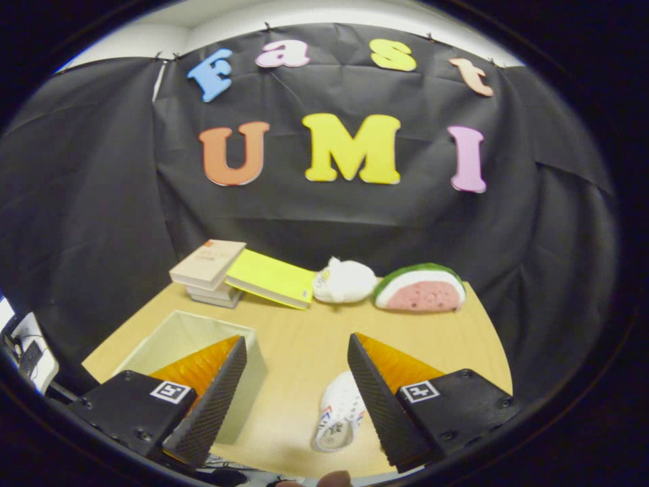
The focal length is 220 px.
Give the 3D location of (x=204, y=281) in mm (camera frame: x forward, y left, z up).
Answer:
(518, 322, -119)

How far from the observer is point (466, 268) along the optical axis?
2.657 feet

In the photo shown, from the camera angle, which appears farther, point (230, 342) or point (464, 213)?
point (464, 213)

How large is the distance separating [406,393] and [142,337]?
669 mm

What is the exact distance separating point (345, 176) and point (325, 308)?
52.1cm

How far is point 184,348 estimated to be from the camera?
1.145 ft

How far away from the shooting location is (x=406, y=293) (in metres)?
0.586

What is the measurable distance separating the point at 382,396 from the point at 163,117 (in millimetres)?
1354

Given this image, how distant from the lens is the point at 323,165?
74.7 cm

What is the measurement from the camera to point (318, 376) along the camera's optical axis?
0.387 m

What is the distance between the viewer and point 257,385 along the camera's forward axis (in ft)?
1.089

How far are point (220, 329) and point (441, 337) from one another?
1.797 ft

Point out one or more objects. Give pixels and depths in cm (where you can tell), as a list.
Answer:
- watermelon-slice cushion (419, 289): 57.4 cm
- white plush toy (344, 281): 62.1 cm
- black cloth wall (97, 203)
- yellow-green book (273, 277): 62.8 cm

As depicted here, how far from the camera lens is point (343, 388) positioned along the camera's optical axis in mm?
310

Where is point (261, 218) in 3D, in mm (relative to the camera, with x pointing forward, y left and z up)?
(862, 257, 117)

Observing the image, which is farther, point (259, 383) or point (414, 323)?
point (414, 323)

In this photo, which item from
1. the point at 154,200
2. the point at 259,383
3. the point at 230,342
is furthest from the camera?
the point at 154,200

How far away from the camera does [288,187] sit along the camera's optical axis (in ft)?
2.617
